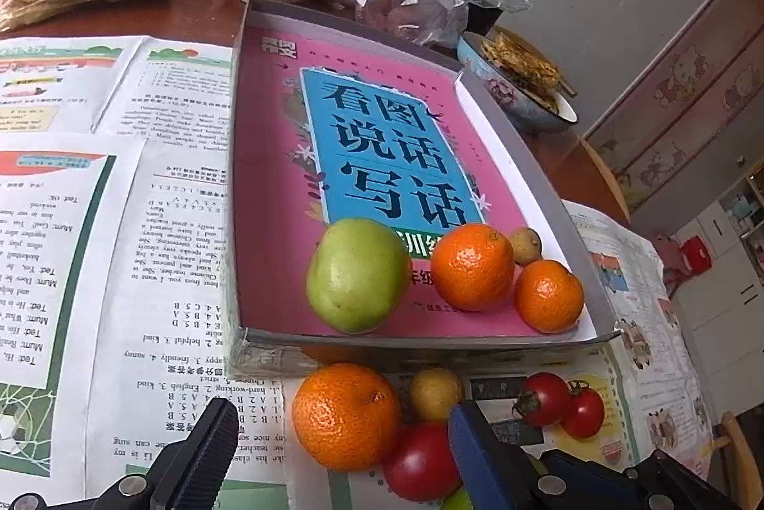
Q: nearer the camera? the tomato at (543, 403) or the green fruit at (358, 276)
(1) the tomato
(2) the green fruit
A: 2
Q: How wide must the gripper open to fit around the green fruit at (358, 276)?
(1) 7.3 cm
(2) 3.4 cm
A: 2
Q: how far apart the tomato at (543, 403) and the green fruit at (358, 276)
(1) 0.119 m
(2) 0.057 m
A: 1
